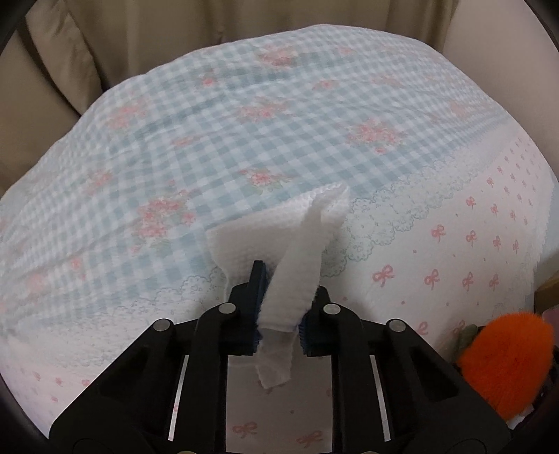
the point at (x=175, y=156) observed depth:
7.0 inches
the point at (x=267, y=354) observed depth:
3.7 inches
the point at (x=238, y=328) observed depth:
2.8 inches
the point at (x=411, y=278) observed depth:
4.5 inches
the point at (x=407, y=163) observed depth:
6.4 inches
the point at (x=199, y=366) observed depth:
1.9 inches
